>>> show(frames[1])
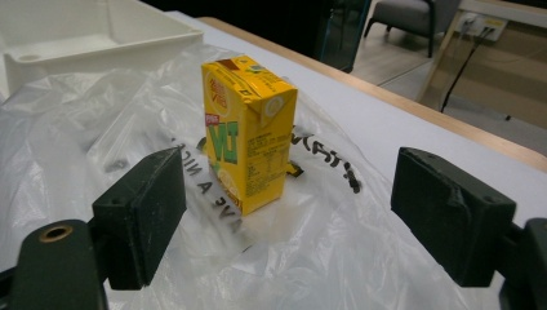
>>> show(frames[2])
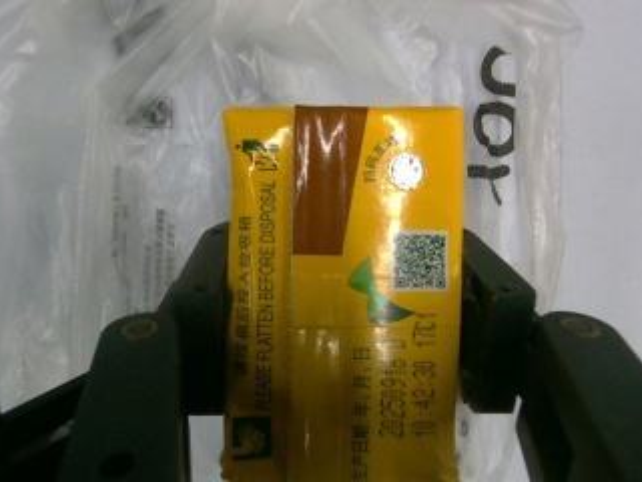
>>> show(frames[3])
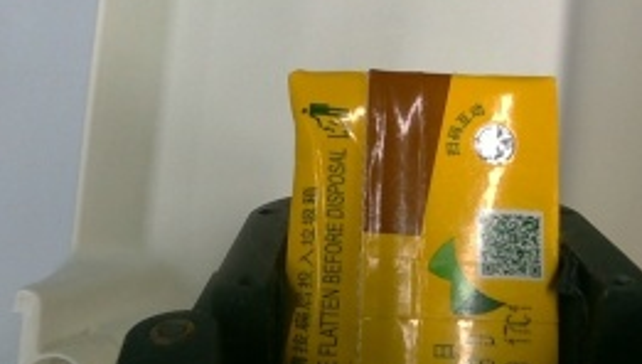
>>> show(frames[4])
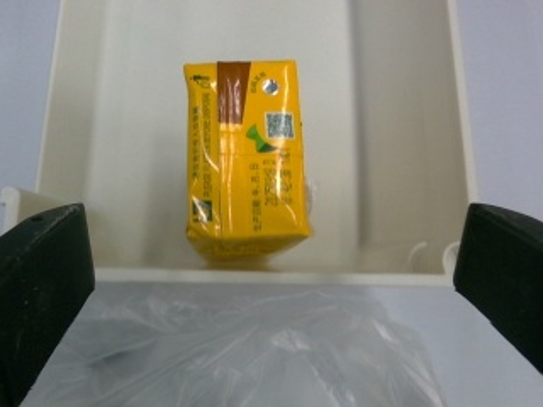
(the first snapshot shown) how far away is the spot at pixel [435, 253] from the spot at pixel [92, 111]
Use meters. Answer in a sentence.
The 3D distance between the spot at pixel [92, 111] and the spot at pixel [435, 253] comes to 0.284 m.

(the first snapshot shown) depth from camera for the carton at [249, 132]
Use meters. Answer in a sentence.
The distance from the camera to the carton at [249, 132] comes out to 0.181 m.

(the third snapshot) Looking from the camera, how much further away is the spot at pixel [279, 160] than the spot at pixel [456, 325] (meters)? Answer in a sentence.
The range offset of the spot at pixel [279, 160] beyond the spot at pixel [456, 325] is 0.155 m.

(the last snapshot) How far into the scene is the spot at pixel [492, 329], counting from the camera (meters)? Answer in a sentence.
The camera depth at the spot at pixel [492, 329] is 0.235 m.

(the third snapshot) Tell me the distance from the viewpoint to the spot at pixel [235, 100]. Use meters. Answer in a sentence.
The camera sees the spot at pixel [235, 100] at a depth of 0.236 m.

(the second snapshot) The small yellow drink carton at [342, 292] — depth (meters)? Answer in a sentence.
The small yellow drink carton at [342, 292] lies at roughly 0.077 m from the camera.

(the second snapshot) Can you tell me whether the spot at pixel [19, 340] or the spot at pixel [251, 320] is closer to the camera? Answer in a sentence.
From the camera's viewpoint, the closer of the spot at pixel [19, 340] and the spot at pixel [251, 320] is the spot at pixel [251, 320].

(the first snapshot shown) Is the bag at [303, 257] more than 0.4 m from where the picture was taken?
no

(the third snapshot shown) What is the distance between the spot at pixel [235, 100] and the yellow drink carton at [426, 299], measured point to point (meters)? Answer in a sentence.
The distance of the spot at pixel [235, 100] from the yellow drink carton at [426, 299] is about 0.175 m.

